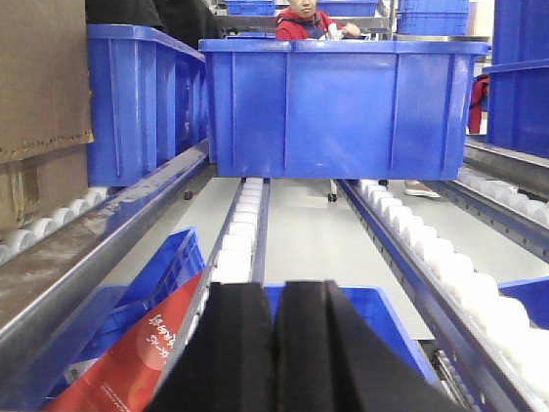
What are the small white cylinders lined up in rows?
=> Rack rollers
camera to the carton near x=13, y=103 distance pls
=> 36.0 cm
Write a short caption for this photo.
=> Gripper facing roller racks and bins
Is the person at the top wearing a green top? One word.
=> No
